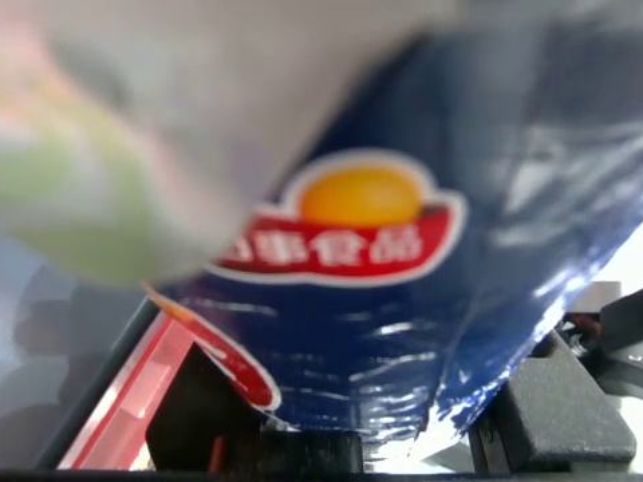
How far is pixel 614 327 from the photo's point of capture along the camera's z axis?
272 millimetres

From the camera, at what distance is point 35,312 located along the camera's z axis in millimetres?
194

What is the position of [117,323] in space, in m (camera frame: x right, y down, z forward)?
(-0.093, 0.038, 0.200)

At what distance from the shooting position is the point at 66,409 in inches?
7.07

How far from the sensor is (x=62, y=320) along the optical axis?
19.5 cm

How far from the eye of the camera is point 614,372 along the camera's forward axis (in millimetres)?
278

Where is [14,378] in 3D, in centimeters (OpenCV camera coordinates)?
(-12.7, 5.7, 18.0)

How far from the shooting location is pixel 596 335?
0.287 m

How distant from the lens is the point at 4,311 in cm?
19.1

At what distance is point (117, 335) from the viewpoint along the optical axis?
197mm

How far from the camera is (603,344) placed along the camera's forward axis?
0.278 m
